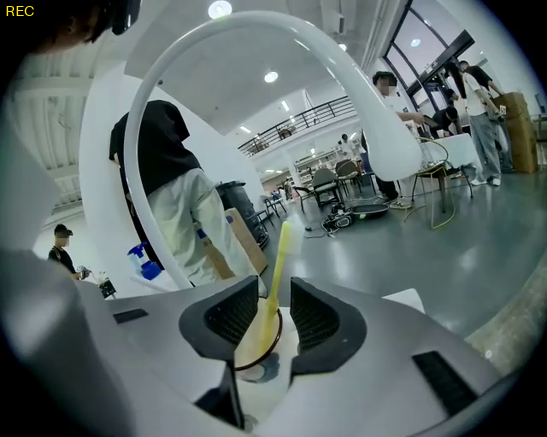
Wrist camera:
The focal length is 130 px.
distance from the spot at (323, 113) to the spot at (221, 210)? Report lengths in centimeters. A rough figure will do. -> 601 cm
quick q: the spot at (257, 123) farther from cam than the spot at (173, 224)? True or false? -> true
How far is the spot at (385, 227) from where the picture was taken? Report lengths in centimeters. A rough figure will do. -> 102 cm
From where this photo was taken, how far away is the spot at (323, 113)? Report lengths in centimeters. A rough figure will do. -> 434 cm
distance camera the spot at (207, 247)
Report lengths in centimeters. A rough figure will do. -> 82 cm
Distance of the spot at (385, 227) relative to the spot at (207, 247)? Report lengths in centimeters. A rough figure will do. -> 155 cm
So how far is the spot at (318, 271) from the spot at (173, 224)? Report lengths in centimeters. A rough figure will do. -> 102 cm
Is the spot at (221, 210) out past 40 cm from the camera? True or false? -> true
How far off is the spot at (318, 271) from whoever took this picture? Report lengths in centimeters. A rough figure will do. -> 94 cm
